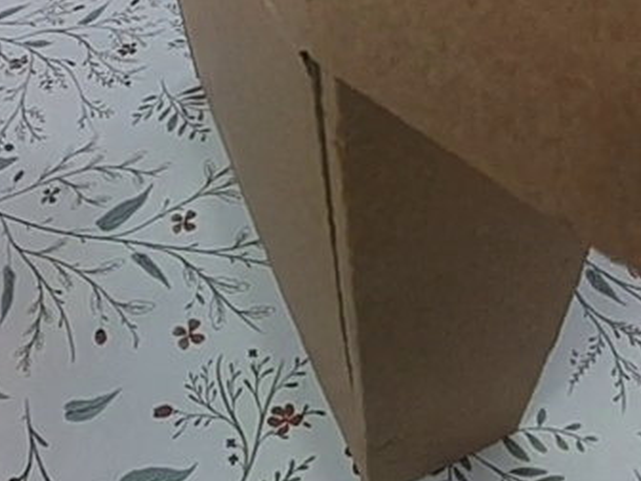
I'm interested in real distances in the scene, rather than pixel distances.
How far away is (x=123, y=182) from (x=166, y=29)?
0.140 metres

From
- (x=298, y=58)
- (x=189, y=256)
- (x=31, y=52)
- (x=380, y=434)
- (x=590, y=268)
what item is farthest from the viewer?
(x=31, y=52)

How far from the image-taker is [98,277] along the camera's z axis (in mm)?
297

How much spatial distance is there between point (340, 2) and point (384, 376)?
97 mm

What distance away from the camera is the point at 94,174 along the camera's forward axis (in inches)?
13.39

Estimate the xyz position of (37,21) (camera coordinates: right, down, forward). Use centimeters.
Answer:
(-22.5, -16.7, 45.9)

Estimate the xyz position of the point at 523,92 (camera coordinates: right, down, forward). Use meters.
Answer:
(0.017, -0.012, 0.051)

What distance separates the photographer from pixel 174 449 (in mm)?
240

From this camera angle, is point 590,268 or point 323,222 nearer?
point 323,222

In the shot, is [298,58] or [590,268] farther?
[590,268]

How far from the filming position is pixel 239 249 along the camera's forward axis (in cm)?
29.5

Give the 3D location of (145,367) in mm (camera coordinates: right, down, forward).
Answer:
(-74, 53, 264)

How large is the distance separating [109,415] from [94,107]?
0.661ft

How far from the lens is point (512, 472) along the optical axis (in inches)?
8.49

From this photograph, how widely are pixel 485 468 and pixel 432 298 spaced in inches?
4.81

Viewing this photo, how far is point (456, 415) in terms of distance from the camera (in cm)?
18.3

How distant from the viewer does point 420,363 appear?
5.71 inches

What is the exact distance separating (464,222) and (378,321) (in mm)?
27

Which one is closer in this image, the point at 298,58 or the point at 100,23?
the point at 298,58

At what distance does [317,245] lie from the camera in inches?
4.92

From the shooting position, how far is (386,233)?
10.5cm

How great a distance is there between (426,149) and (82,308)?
234 mm

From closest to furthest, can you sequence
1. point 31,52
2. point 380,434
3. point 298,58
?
point 298,58 → point 380,434 → point 31,52
